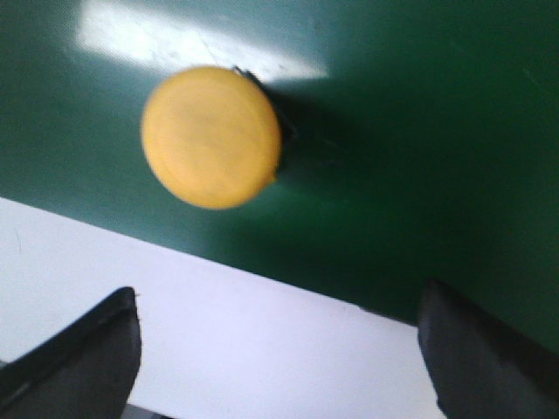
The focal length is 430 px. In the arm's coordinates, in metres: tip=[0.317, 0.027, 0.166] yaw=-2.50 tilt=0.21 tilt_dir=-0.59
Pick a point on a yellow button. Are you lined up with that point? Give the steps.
Yellow button: pixel (212, 137)
Spot straight below the gripper: (298, 239)
Gap right in the picture ≈ -0.018 m
Gap up in the picture ≈ 0.049 m
Picture right, in the arm's axes = (cos(yaw), sin(yaw)) = (cos(-2.50), sin(-2.50)) = (-0.801, -0.598)
Picture up, in the arm's axes = (-sin(yaw), cos(yaw)) = (0.598, -0.801)
Move = gap right · picture right + gap up · picture up = -0.018 · (-0.801, -0.598) + 0.049 · (0.598, -0.801) = (0.044, -0.028) m
Goal = tip + move = (0.317, 0.027) + (0.044, -0.028) = (0.361, -0.001) m
Distance to move = √(0.044² + (-0.028)²) = 0.052 m
Lined up (within 0.02 m)? 0.052 ≥ 0.02, so no
